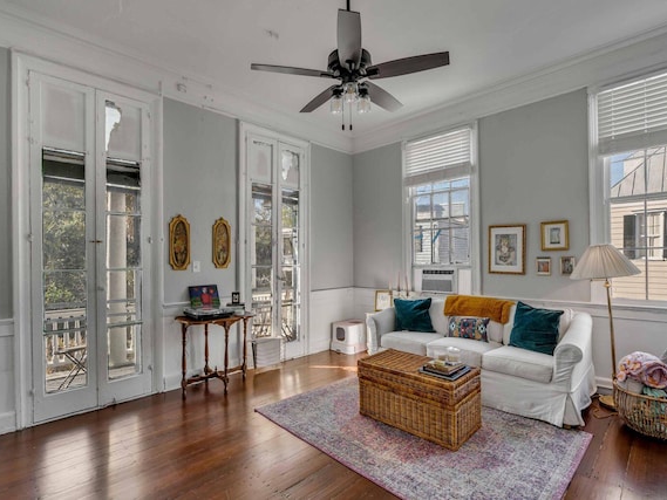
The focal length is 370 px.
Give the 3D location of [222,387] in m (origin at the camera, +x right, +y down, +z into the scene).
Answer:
(-1.21, 1.49, 4.01)

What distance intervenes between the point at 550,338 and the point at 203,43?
4.19 metres

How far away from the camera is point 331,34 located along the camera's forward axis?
322cm

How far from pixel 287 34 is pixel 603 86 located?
3.06 m

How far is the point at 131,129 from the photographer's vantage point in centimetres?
375

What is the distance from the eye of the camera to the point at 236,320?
3.98 metres

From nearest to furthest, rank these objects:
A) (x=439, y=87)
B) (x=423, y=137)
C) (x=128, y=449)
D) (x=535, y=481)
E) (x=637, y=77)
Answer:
(x=535, y=481)
(x=128, y=449)
(x=637, y=77)
(x=439, y=87)
(x=423, y=137)

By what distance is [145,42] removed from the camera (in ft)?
11.3

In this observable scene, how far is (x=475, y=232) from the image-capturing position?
4.46 m

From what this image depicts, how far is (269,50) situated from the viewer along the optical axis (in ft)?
11.5

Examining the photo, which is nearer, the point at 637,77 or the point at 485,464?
the point at 485,464

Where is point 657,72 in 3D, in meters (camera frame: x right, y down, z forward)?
(2.92, -1.61, 3.19)

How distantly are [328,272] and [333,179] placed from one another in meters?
1.45

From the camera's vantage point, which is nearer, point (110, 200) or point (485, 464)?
point (485, 464)

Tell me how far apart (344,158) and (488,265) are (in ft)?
9.30

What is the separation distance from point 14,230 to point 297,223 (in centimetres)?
301

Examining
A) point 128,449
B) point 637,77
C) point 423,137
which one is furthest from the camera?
point 423,137

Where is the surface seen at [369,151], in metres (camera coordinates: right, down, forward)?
(0.58, -1.56, 5.76)

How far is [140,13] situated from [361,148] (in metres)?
3.51

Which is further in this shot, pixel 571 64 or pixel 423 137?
pixel 423 137

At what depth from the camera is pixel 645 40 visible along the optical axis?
3.19 m

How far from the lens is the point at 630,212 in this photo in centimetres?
339

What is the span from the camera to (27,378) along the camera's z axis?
3119 mm
